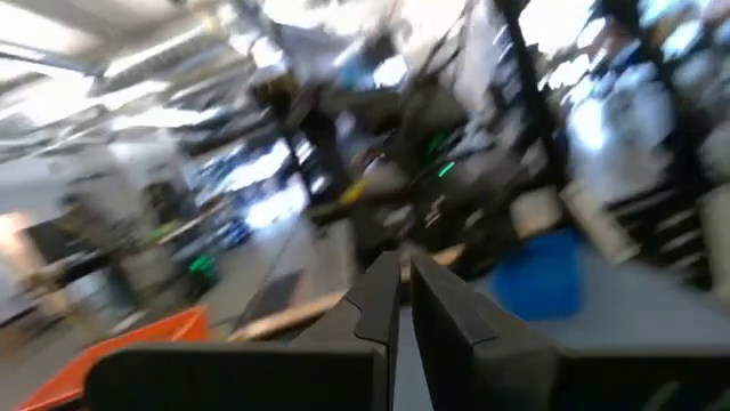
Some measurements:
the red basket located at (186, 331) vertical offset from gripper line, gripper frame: down: 7.7 inches
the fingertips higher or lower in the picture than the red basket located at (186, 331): higher
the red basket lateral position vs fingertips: left: 7.9 inches
